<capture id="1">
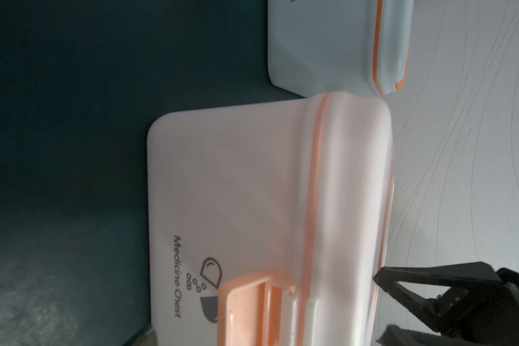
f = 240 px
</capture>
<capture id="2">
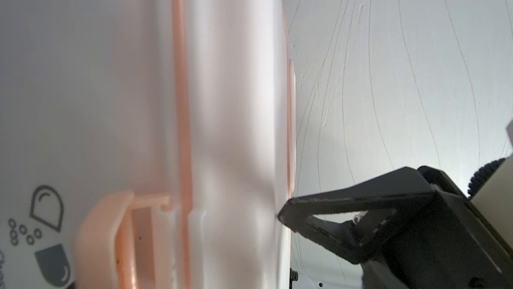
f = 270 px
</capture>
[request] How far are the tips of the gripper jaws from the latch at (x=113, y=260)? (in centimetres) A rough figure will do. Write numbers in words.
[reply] five centimetres
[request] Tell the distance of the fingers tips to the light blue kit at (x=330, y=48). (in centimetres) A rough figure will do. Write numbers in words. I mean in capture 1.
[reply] twenty-seven centimetres
